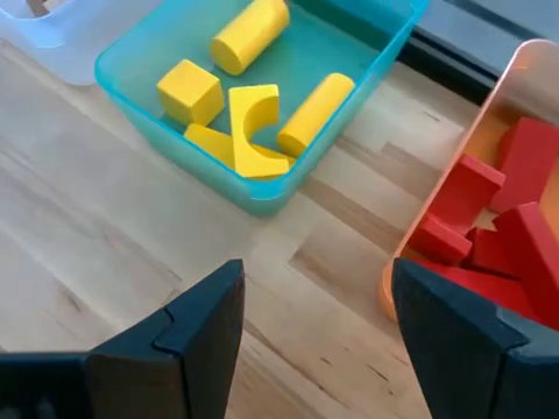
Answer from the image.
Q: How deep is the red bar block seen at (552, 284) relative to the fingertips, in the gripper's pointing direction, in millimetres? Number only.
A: 75
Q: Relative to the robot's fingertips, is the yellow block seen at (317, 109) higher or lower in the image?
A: higher
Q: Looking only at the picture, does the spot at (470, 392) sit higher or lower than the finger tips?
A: lower
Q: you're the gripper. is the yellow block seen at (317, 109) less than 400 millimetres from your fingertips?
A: yes
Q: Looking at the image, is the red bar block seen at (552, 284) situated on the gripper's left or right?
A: right
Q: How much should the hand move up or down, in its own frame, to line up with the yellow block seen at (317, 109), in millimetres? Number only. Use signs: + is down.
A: -32
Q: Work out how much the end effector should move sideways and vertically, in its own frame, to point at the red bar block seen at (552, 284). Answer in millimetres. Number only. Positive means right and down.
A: (128, 49)
